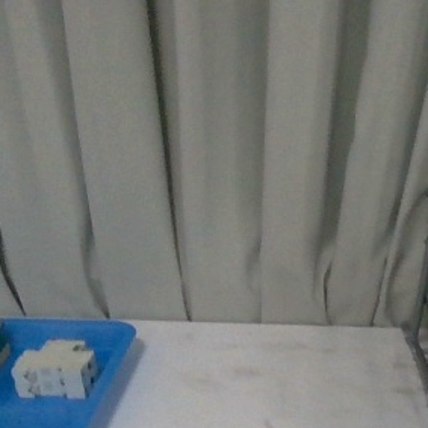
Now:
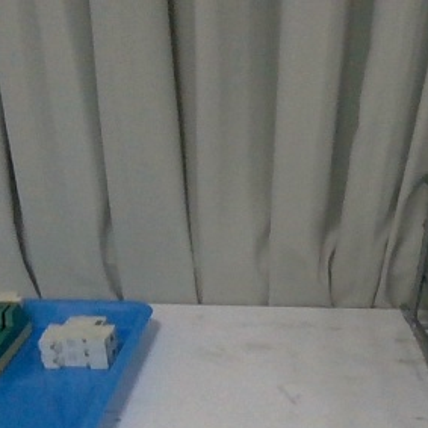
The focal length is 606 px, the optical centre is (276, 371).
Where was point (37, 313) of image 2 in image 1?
[16, 334]
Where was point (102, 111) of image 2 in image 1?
[78, 121]
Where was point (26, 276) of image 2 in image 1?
[7, 290]
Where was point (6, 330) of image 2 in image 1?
out of view
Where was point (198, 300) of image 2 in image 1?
[187, 316]
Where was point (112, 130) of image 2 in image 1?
[90, 142]
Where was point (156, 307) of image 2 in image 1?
[141, 326]
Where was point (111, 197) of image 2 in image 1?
[91, 211]
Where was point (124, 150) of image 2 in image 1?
[103, 162]
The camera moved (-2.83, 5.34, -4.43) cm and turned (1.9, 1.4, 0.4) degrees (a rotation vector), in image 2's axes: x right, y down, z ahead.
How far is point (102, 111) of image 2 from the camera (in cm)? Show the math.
In image 1: (78, 121)
Lens distortion: small
Without the rotation = (78, 121) rotated by (-1.9, -1.4, -0.4) degrees = (63, 144)
Parallax in x = 63 - 102 = -39 px
Pixels from centre = 63 - 276 = -213 px
Depth = (focal length * move right - pixels from centre * move ahead) / parallax = (606 * (-2.83) - (-213) * (-4.43)) / (-39) = (-1714.98 - 943.59) / (-39) = -2658.57 / (-39) = 68.2 cm
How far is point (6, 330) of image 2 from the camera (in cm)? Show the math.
In image 1: out of view, so can't triangulate
Depth by eye: about 68.7 cm
